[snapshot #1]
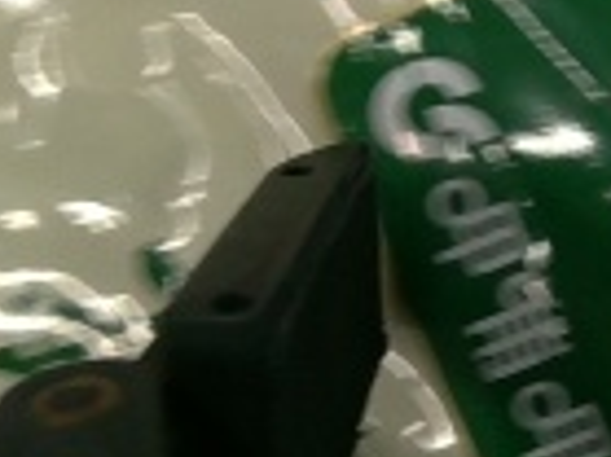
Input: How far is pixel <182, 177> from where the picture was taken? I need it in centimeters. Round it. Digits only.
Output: 13
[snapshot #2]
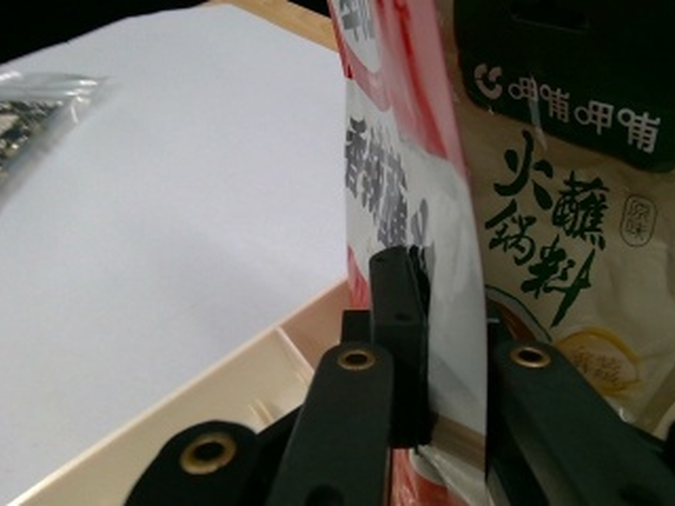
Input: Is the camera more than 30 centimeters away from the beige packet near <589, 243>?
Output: no
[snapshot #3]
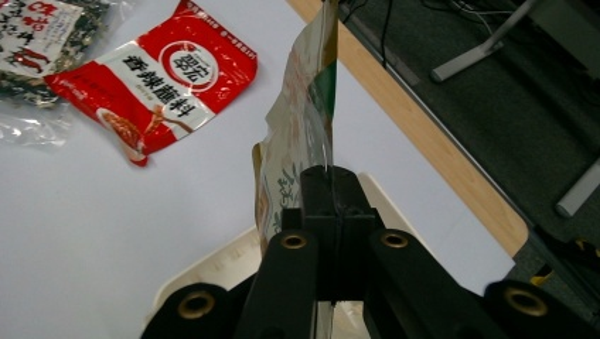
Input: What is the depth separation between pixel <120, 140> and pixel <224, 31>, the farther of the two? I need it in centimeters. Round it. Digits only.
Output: 8
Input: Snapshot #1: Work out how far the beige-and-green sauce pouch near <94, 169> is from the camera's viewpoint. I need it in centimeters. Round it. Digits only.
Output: 13
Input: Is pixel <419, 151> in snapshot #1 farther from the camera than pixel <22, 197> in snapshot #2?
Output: no
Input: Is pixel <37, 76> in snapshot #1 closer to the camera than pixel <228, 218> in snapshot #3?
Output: yes
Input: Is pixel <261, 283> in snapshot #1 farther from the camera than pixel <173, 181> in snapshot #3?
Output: no
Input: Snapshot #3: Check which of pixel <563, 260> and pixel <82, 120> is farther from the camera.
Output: pixel <563, 260>
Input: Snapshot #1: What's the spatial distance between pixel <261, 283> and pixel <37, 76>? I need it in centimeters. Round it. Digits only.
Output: 7
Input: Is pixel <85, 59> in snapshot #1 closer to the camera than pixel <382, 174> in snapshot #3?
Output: yes
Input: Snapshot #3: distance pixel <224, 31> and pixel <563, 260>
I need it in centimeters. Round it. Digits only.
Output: 144
